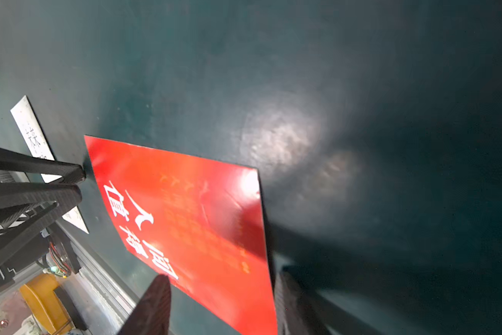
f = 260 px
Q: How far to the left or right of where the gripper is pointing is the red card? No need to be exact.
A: 16 millimeters to the left.
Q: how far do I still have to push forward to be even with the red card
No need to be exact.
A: 39 millimeters.
